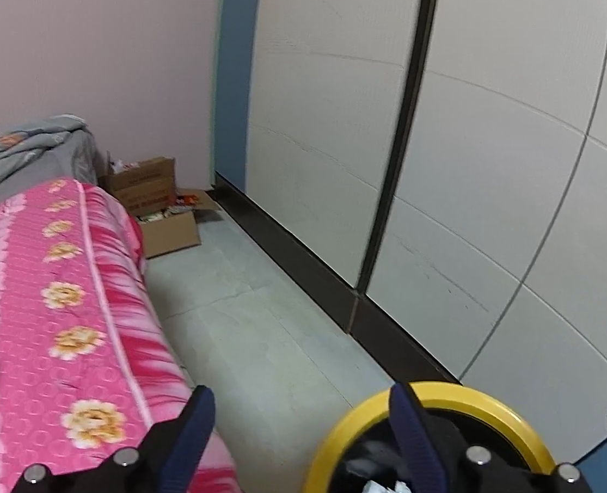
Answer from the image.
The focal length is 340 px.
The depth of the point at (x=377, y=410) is 10.8 in.
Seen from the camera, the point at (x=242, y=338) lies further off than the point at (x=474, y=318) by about 14.5 in.
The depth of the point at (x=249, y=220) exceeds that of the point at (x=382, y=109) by 29.9 in.
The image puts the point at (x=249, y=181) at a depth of 55.5 in.
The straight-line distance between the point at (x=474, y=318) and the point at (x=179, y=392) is 24.7 in.
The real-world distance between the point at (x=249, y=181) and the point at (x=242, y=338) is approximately 27.2 in.
